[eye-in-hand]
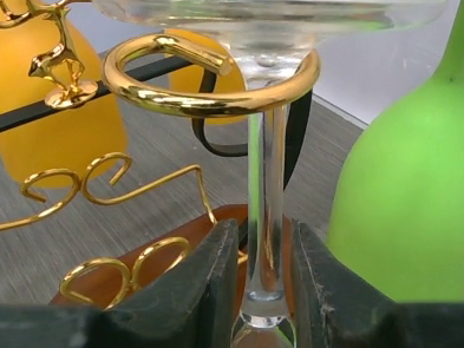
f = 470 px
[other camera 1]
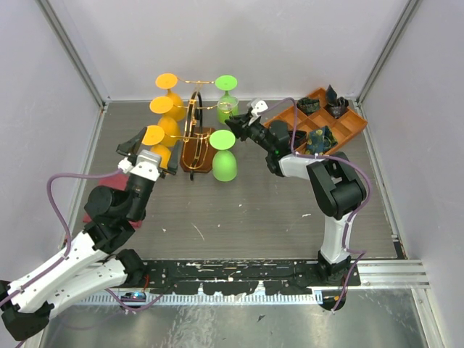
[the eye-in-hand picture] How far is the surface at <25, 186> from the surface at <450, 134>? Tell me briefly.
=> Just about 8.3 in.
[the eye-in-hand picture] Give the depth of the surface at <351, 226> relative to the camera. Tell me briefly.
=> Around 8.6 in.
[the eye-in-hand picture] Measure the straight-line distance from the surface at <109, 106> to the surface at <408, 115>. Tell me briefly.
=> They're about 7.6 in apart.
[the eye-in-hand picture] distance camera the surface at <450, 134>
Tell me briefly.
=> About 7.0 in.
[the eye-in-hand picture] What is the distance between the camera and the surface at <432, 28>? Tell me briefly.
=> I'd say 16.0 in.
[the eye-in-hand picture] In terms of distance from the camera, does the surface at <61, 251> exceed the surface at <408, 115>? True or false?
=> True
